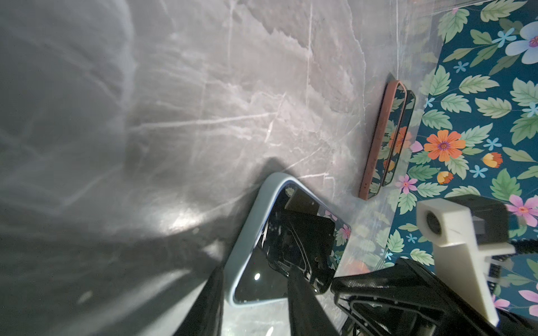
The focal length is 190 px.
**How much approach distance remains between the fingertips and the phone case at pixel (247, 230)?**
1.7 cm

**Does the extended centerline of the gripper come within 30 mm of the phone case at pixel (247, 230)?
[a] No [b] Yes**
[b] Yes

